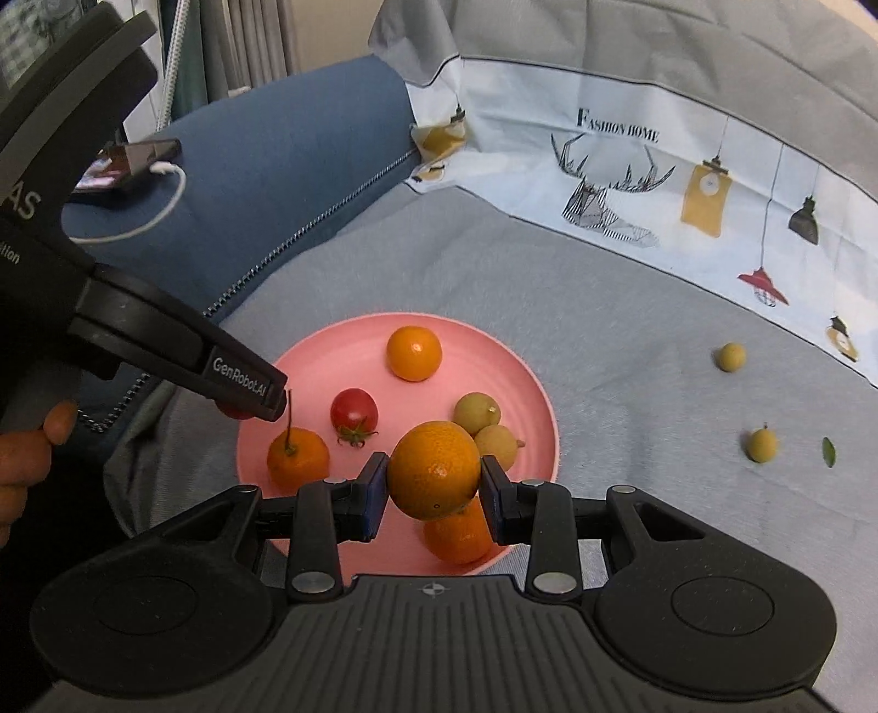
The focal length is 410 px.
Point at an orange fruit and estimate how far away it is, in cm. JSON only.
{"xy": [434, 469], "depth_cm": 12.4}
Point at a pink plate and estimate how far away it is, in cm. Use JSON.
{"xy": [339, 357], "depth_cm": 29.9}
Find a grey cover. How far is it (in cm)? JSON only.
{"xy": [620, 340], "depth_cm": 33.3}
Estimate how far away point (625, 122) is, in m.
0.442
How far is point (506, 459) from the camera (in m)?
0.241
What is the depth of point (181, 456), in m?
0.234
